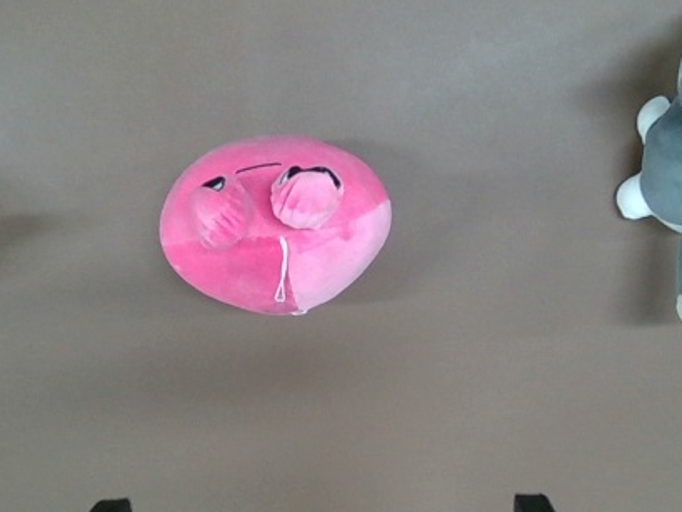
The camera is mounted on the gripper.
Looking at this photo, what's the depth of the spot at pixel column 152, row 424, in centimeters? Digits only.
66.7

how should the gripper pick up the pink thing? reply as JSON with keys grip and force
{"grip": "close around the main body, not the thin white loop", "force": "gentle"}

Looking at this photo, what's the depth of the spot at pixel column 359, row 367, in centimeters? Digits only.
64.4

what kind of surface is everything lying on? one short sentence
It's a plain, flat, brownish-grey surface.

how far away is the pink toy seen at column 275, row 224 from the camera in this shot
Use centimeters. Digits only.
46.6

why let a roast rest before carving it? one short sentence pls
Resting helps the meat hold on to its juices when it's cut.

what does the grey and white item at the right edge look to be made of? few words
soft plush fabric

